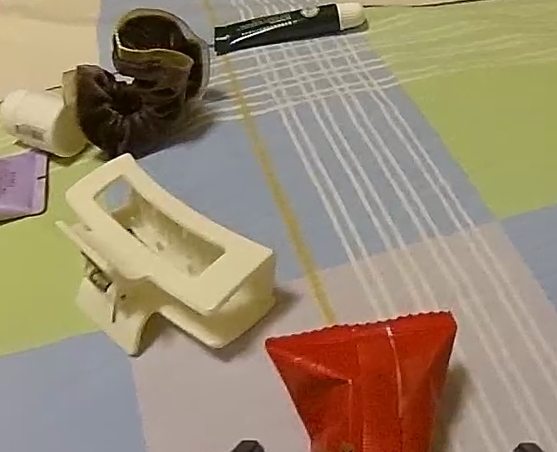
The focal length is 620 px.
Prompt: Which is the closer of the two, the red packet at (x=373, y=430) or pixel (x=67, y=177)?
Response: Closer: the red packet at (x=373, y=430)

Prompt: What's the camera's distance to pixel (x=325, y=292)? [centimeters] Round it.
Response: I'd say 22 centimeters.

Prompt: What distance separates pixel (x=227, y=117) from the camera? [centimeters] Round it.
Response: It's about 29 centimeters away.

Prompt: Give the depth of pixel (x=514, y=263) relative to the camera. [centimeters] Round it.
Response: The depth is 22 centimeters.

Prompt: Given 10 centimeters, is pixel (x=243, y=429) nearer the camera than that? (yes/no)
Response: no

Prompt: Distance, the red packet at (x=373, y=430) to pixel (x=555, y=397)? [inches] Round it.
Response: 3 inches

